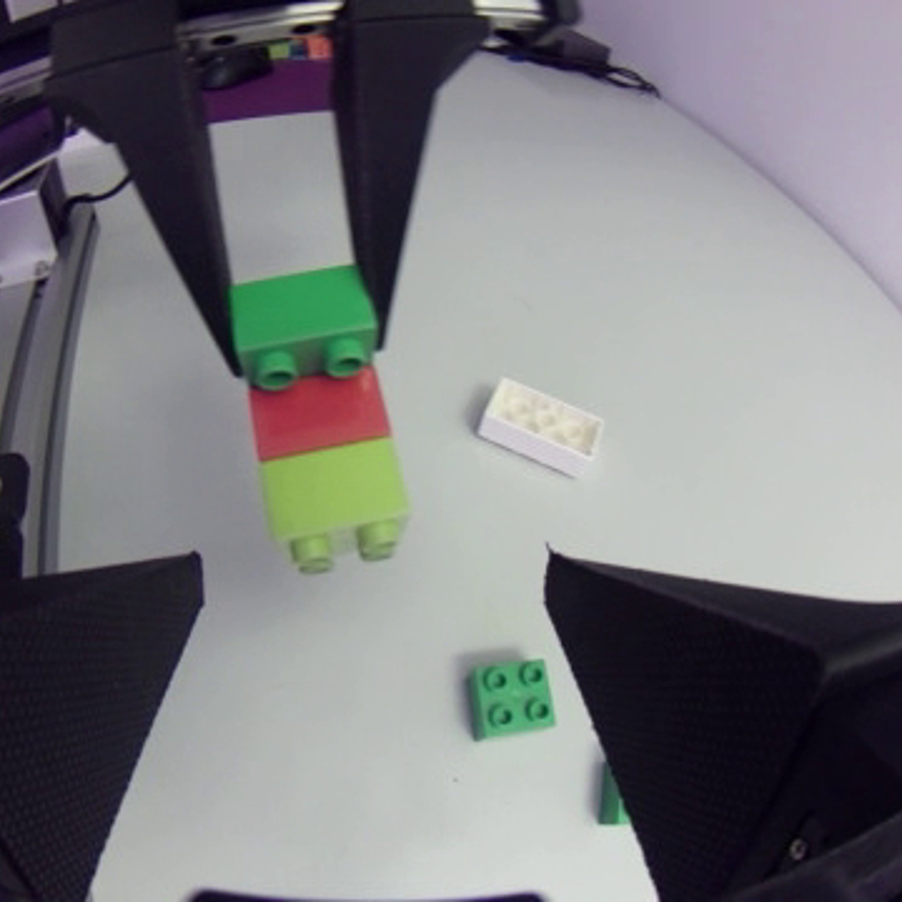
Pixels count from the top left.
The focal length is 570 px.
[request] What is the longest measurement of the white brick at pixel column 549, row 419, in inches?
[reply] 2.6 in
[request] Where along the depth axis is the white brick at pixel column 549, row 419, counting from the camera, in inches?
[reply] 12.0 in
